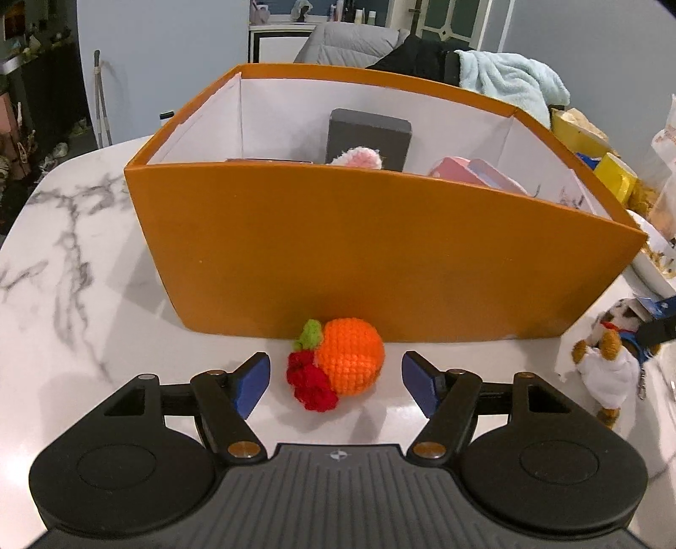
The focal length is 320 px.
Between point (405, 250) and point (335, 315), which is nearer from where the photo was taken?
point (405, 250)

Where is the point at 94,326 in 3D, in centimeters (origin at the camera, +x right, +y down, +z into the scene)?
(-17.3, 3.1, 17.3)

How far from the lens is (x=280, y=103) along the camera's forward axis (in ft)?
0.86

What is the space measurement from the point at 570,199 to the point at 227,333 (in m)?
0.23

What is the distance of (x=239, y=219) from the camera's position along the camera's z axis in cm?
11.9

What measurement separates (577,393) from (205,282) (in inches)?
10.49

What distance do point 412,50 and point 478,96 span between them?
55.3 centimetres

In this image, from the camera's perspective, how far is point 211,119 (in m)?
0.19

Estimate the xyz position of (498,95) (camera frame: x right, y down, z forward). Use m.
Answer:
(0.340, -0.397, 0.518)

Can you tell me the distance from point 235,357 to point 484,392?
0.459 feet

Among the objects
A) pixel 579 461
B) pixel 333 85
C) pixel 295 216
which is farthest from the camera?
pixel 333 85

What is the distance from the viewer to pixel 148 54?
1.04 metres

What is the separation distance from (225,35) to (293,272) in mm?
1696

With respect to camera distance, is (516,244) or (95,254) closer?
(516,244)

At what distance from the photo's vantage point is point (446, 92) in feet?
0.84

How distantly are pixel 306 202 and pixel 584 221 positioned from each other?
5.31 inches

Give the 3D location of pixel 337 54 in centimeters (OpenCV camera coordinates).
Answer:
(0.0, -61.2, 68.4)

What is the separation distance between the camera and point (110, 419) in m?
0.06

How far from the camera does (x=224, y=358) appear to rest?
0.577 ft

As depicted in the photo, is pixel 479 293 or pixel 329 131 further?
pixel 329 131

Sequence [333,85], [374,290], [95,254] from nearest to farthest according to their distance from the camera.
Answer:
[374,290], [95,254], [333,85]

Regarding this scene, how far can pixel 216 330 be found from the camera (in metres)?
0.18

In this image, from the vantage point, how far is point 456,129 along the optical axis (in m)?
0.29
